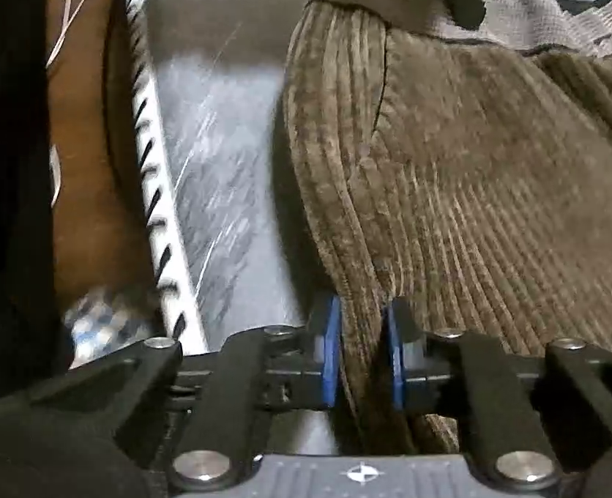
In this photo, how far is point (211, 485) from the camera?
0.061m

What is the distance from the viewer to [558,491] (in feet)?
0.176

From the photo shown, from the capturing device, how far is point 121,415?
2.73 inches

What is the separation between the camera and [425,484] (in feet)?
0.191

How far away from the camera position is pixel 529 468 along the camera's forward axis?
2.21 inches

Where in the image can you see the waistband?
(524, 20)

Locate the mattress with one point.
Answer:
(239, 171)

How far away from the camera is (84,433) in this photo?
65 mm
